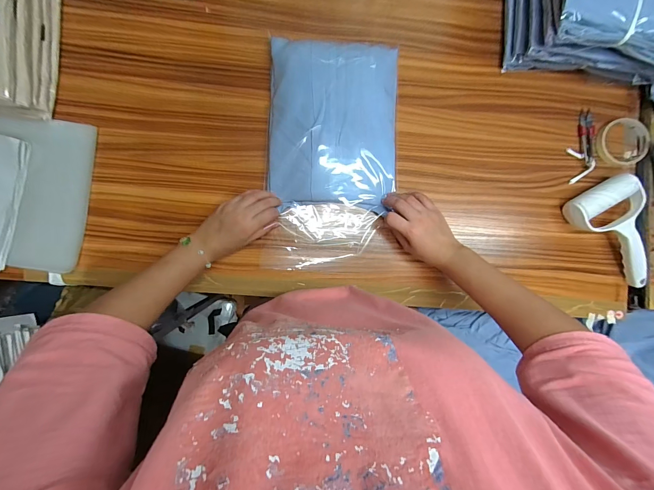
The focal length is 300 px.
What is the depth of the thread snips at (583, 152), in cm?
51.0
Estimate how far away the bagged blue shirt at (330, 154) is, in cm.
47.7
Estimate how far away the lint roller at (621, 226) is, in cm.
49.6
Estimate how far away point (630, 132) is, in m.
0.508
